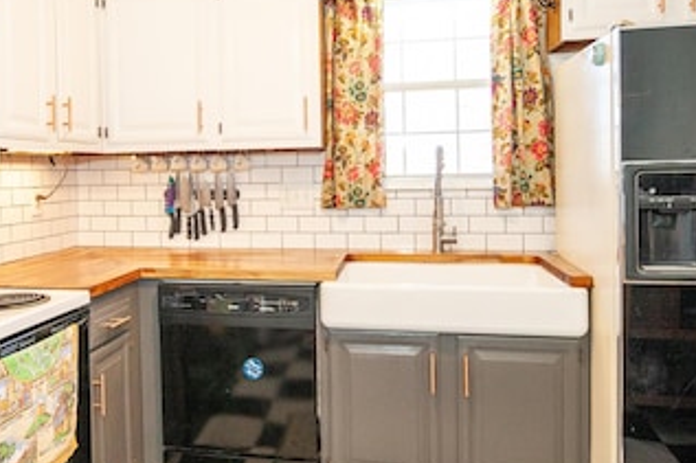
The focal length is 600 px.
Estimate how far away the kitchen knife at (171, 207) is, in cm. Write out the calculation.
Opposite edges: (170, 174), (173, 238)
True size across the view ≈ 32.0 cm
Apparent size = sqrt((173 - 170)^2 + (238 - 174)^2) = 64 px
Depth = focal length * true size / apparent size = 600 * 32.0 / 64 = 300.0 cm
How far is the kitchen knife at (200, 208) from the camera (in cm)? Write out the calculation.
Opposite edges: (197, 176), (203, 237)
True size across the view ≈ 30.7 cm
Apparent size = sqrt((203 - 197)^2 + (237 - 176)^2) = 61 px
Depth = focal length * true size / apparent size = 600 * 30.7 / 61 = 302.0 cm
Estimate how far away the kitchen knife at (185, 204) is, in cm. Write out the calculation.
Opposite edges: (185, 170), (189, 239)
True size across the view ≈ 34.7 cm
Apparent size = sqrt((189 - 185)^2 + (239 - 170)^2) = 69 px
Depth = focal length * true size / apparent size = 600 * 34.7 / 69 = 301.7 cm
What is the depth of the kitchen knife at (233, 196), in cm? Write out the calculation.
Opposite edges: (232, 171), (232, 229)
True size across the view ≈ 29.1 cm
Apparent size = 229 - 171 = 58 px
Depth = focal length * true size / apparent size = 600 * 29.1 / 58 = 301.0 cm
